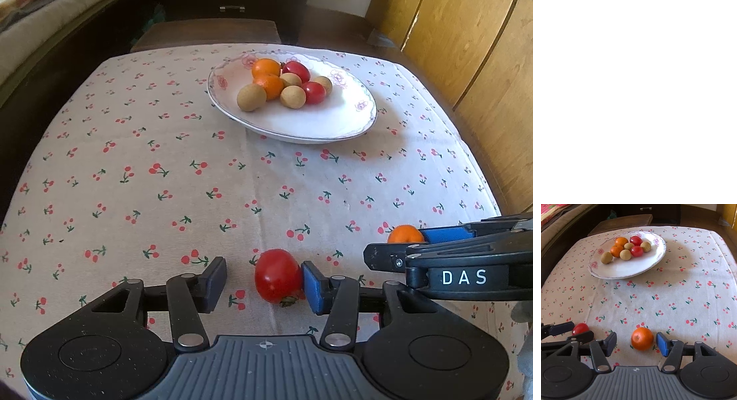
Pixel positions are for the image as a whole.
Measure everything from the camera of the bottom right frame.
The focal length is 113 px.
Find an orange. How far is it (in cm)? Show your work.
Pixel: (642, 338)
Edge pixels: (639, 350), (644, 327)
Size in the image = √((644 - 639)² + (350 - 327)²) = 24 px
Physical size ≈ 3.4 cm
Depth = focal length · physical size / size in the image = 113 · 3.4 / 24 = 16.0 cm
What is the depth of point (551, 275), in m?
0.308
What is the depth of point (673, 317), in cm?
17.2
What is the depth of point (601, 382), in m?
0.044
